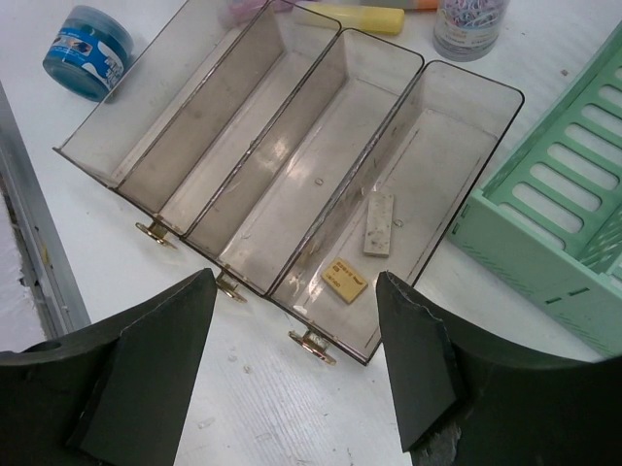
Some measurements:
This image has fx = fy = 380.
Tell me the x, y, z offset in cm from the gripper's fingertips to the small yellow eraser, along camera axes x right, y down, z forward. Answer: (2.9, 1.3, 15.1)
What is the position of the jar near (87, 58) relative to the gripper's fingertip point, as x, y, z in cm with camera axes x right, y down, z forward? Answer: (-21.6, -19.6, 22.5)
